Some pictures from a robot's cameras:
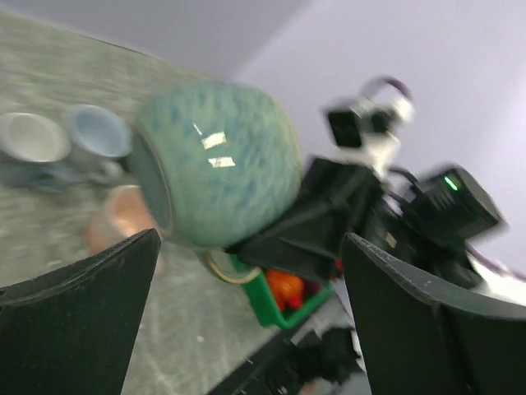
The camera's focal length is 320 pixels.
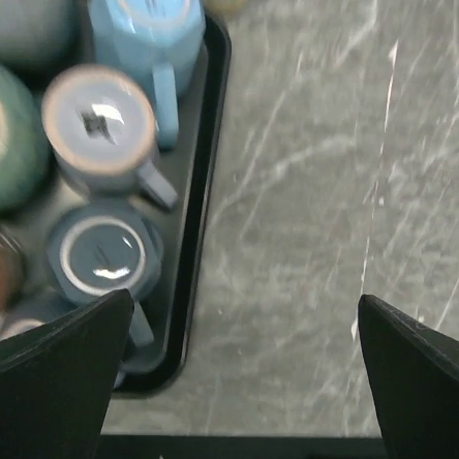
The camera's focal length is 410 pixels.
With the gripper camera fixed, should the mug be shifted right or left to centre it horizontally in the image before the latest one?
Right
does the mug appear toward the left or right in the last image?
Left
